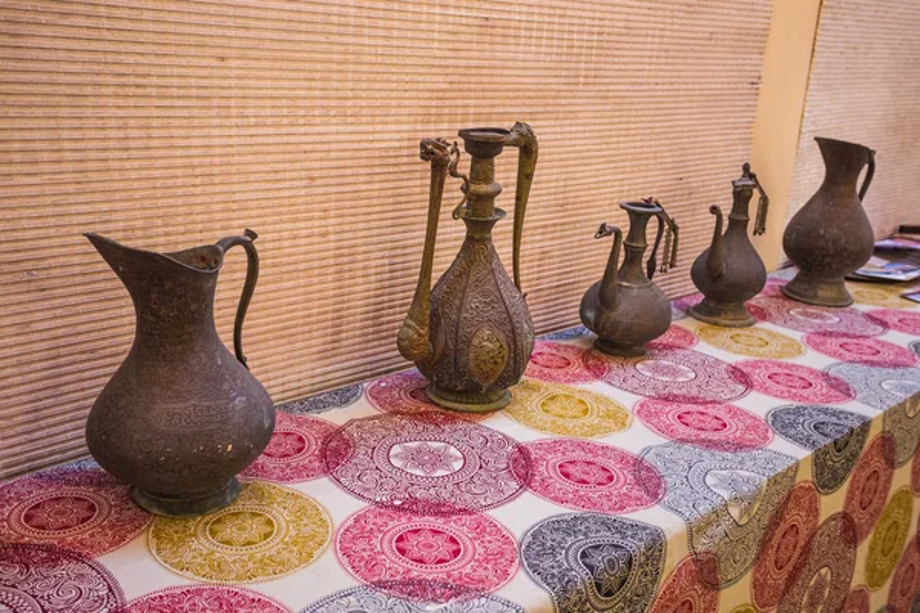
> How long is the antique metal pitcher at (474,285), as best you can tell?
0.35 m
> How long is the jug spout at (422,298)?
0.28 m
